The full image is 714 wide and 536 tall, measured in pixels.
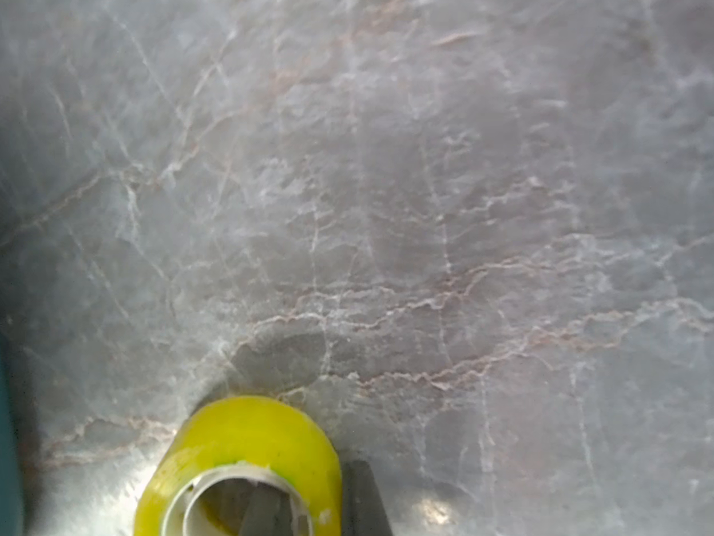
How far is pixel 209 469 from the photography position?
0.077 m

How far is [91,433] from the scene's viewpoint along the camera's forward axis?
97 millimetres

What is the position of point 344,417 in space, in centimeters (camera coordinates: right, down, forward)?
(-0.4, 3.6, 9.9)

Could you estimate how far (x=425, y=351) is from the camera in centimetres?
9.8

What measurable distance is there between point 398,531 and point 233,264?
0.079 m

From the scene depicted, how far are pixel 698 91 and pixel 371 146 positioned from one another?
7.2cm

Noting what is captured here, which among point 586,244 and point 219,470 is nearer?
point 219,470

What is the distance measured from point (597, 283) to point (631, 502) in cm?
5.3

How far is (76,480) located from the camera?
9.8 cm

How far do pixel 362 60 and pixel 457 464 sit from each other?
96 millimetres

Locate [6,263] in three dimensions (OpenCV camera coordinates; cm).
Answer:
(-9.4, -0.1, 9.2)

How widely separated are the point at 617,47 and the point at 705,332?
0.212ft

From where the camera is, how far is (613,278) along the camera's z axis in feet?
0.322

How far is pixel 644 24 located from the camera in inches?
3.69

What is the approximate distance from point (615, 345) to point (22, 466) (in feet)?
0.525

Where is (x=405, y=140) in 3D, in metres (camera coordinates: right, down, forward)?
(0.011, -0.028, 0.094)

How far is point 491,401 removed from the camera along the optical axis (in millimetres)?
100

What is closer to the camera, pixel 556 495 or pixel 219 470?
pixel 219 470

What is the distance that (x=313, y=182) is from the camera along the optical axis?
3.70 inches

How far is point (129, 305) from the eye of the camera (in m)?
0.094
